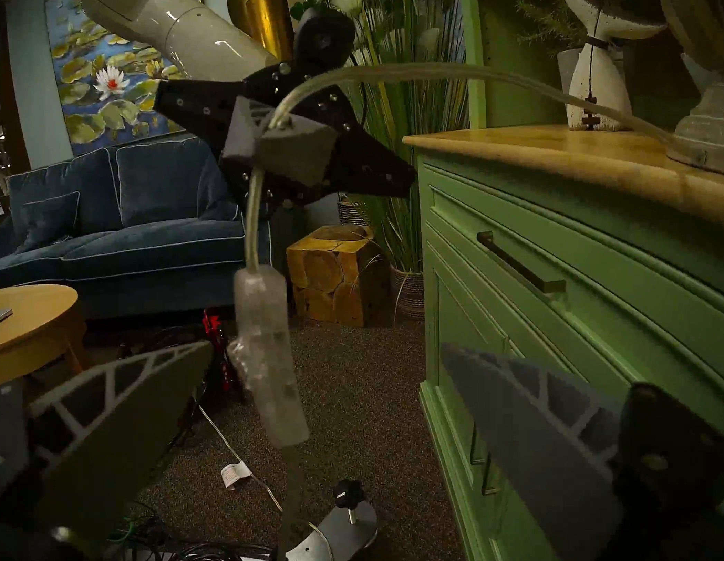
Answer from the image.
<question>is the camera less than 160 mm away from the switch at (x=267, y=359)
Answer yes or no.</question>
<answer>yes</answer>
<question>Which is the more faraway one, the spot at (x=311, y=23) or the spot at (x=81, y=175)?</question>
<answer>the spot at (x=81, y=175)</answer>
<question>The spot at (x=520, y=120) is how far from the camera?</question>
<answer>700 mm</answer>
<question>The spot at (x=130, y=378) vs the spot at (x=514, y=305): is the first one farther from the camera? Answer yes or no.</question>
<answer>no</answer>
<question>Work out how far the switch at (x=267, y=359) is from the spot at (x=567, y=236).</question>
<answer>281 mm</answer>
<question>Estimate how far from the lens the spot at (x=108, y=193) is.</question>
<answer>1743 mm</answer>
<question>Give the depth of the spot at (x=567, y=236) relative to the camera.</question>
<answer>285 mm</answer>
